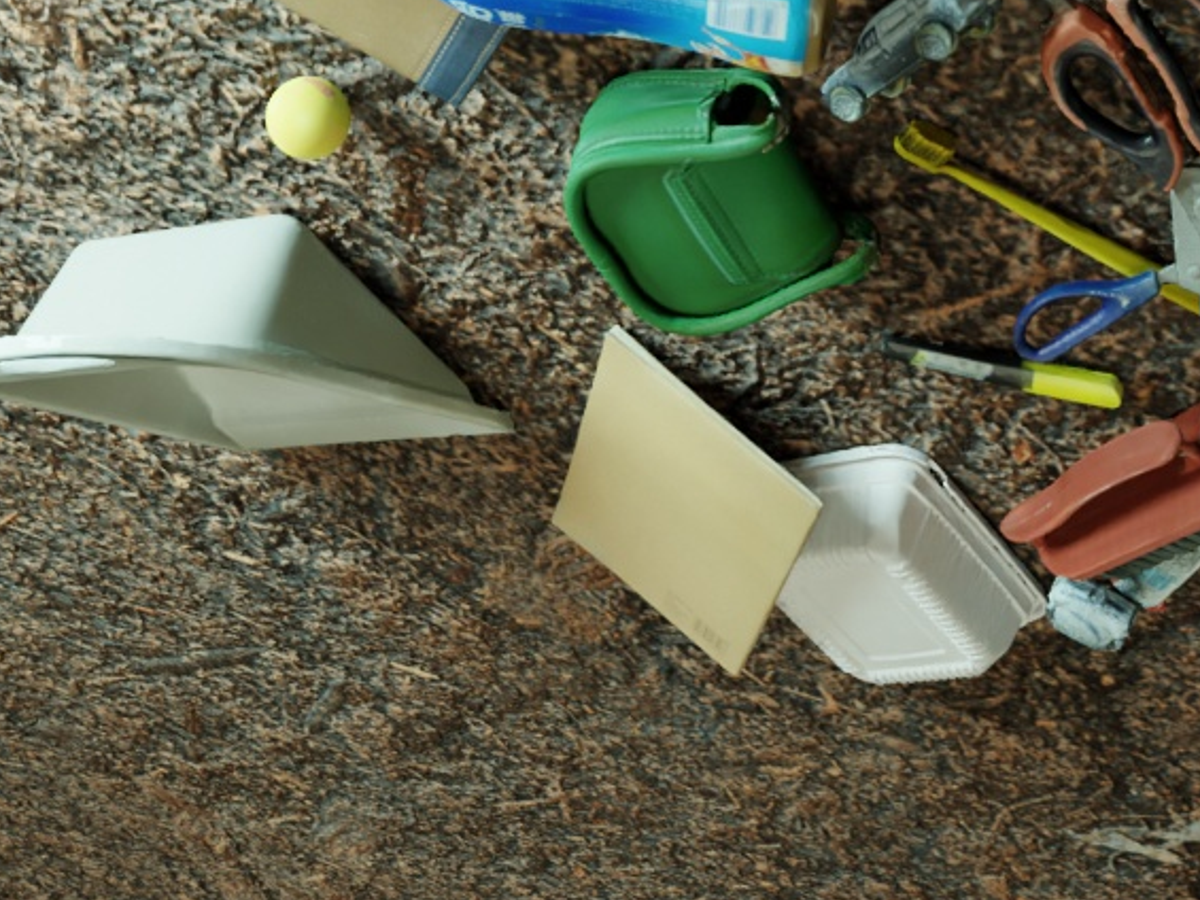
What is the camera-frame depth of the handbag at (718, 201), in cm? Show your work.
Edges: (570, 227), (871, 227)
True span parallel to the image plane: about 13.8 cm
Apparent span = 871 - 570 = 301 px
Focal length: about 1950 px
Depth = focal length * true span / apparent span = 1950 * 13.8 / 301 = 89.4 cm
